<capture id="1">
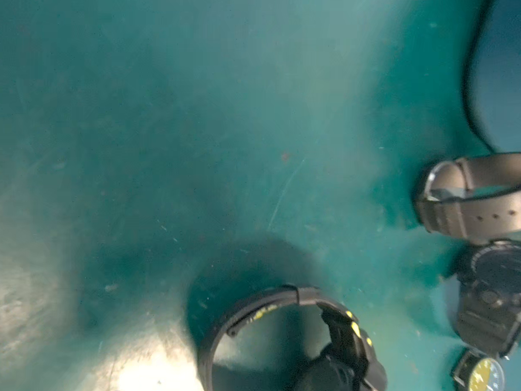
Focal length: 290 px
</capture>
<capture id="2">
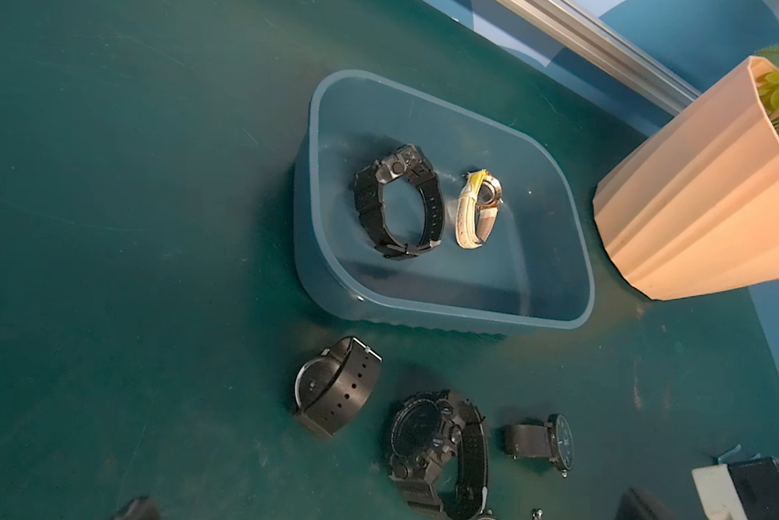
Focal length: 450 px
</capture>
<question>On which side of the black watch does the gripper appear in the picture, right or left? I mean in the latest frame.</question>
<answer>Left.</answer>
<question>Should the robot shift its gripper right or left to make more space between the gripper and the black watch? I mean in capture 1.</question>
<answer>Left.</answer>
